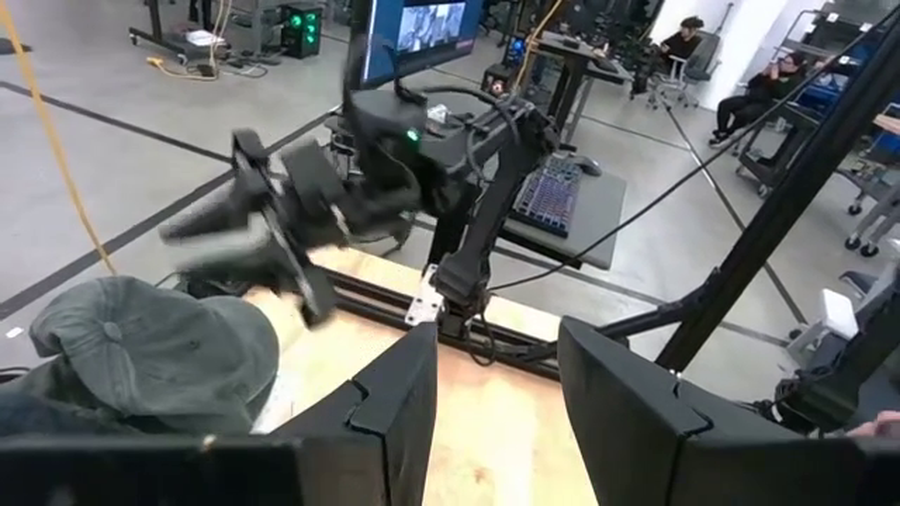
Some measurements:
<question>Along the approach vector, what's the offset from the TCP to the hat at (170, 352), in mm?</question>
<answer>250 millimetres.</answer>
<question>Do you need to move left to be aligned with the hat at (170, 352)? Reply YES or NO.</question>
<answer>YES.</answer>
